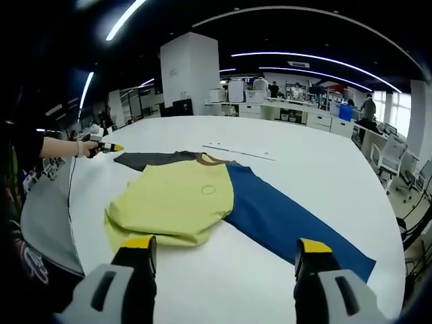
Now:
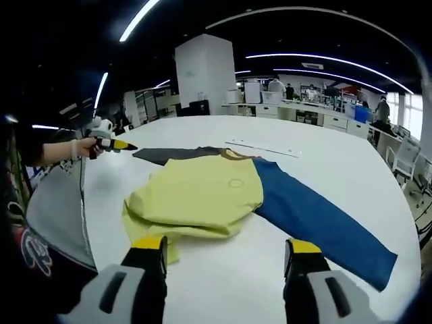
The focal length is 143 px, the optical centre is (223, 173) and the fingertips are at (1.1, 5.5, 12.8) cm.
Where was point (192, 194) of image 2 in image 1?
[166, 202]
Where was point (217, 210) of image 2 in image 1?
[188, 219]
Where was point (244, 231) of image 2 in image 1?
[212, 240]
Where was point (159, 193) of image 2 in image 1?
[135, 202]
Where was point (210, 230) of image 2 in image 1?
[181, 238]
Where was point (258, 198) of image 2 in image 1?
[228, 205]
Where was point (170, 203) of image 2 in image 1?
[145, 212]
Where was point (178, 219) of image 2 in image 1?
[152, 228]
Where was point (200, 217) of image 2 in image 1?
[172, 226]
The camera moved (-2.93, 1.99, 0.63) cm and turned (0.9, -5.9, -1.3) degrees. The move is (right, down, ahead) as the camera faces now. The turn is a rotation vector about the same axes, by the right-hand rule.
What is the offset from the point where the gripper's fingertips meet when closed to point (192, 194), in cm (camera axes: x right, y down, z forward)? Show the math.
In image 1: (166, 202)
Lens distortion: too large to triangulate
Depth by eye ~ 27.9 cm
Right of the camera ~ -6.2 cm
Down from the camera ~ 4.3 cm
From the fingertips = (right, down, depth) - fingertips = (-6.2, 4.3, 27.9) - (1.1, 5.5, 12.8) = (-7.3, -1.2, 15.1) cm
Would the fingertips close on that exact spot? no
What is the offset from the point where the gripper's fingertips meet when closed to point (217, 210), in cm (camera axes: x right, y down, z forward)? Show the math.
In image 1: (188, 219)
Lens distortion: too large to triangulate
Depth by eye ~ 23.0 cm
Right of the camera ~ -1.0 cm
Down from the camera ~ 6.2 cm
From the fingertips = (right, down, depth) - fingertips = (-1.0, 6.2, 23.0) - (1.1, 5.5, 12.8) = (-2.1, 0.7, 10.2) cm
Would the fingertips close on that exact spot? no
